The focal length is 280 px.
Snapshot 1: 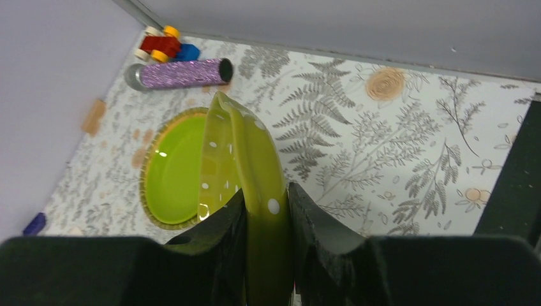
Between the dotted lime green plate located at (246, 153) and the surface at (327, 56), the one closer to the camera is the dotted lime green plate located at (246, 153).
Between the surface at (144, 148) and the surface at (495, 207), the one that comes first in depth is the surface at (495, 207).
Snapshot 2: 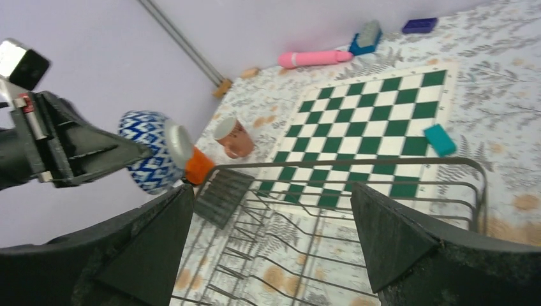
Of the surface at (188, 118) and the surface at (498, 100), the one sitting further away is the surface at (188, 118).
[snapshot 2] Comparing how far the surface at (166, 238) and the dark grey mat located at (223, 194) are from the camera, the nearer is the surface at (166, 238).
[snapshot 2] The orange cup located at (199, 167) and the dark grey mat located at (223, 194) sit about 10.3 centimeters from each other.
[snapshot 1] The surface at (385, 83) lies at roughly 29.9 centimeters from the camera.
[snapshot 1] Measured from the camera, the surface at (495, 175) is 22.6 centimeters away.
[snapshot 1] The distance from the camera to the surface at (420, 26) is 27.0 centimeters.
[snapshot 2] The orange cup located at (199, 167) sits 66.5 centimeters from the camera.
